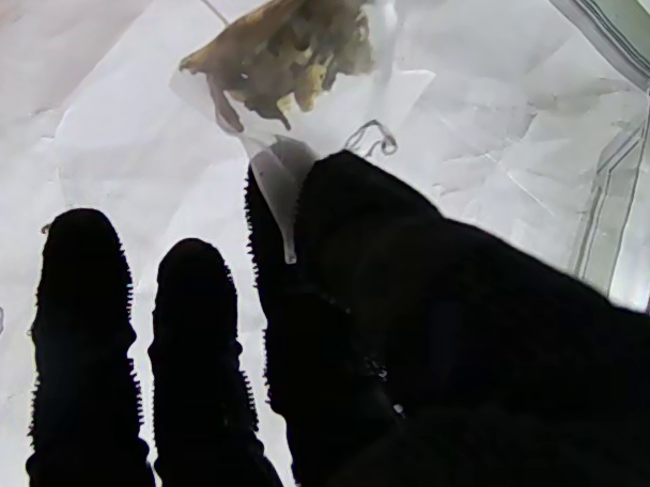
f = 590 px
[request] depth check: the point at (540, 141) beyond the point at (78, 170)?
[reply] Yes
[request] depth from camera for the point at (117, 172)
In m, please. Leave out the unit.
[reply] 0.357
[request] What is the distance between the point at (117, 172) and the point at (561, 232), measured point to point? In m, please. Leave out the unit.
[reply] 0.439
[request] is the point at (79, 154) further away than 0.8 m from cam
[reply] No
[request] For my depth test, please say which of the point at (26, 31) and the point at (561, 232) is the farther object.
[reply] point at (561, 232)
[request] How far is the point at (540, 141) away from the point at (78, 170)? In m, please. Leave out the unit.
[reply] 0.466
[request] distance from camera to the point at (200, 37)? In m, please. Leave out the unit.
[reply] 0.435
